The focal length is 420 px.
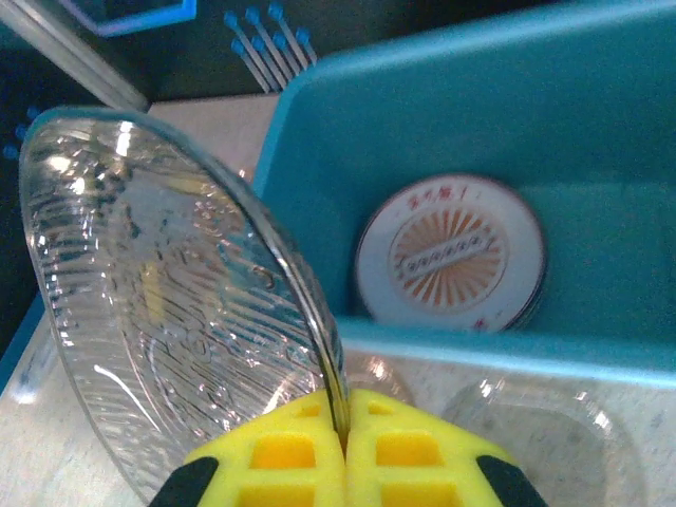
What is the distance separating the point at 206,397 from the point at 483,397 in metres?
0.276

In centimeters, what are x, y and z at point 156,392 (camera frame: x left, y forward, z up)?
(7.0, 15.7, -5.2)

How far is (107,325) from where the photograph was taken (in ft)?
0.521

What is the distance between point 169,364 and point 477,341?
0.139 meters

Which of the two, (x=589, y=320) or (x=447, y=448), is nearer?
(x=447, y=448)

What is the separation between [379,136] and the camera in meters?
0.375

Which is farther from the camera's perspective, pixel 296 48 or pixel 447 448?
pixel 296 48

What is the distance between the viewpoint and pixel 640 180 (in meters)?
0.364

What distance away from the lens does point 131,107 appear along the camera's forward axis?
30.70 inches

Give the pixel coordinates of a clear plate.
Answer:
(181, 318)

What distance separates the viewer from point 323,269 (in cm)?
37.6

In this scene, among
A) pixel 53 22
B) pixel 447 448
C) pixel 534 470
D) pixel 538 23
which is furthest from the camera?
pixel 53 22

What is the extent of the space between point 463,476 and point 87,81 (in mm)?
872

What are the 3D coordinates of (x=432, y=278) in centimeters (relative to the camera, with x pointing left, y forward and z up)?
(-8.7, 38.9, -1.9)

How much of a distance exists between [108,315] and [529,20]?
11.63 inches

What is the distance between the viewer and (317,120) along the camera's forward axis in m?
0.349

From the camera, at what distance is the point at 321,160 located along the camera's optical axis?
1.200 ft

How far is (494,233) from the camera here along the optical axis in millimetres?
383
